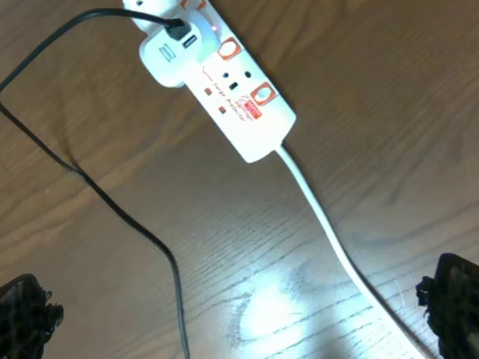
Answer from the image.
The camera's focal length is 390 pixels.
What's the approach distance from the fingertips to the socket at column 234, row 89?
(A) 0.287 metres
(B) 0.603 metres
A
What lateral correction lines the TCP up with the socket at column 234, row 89? (Unit: metres)
right by 0.005 metres
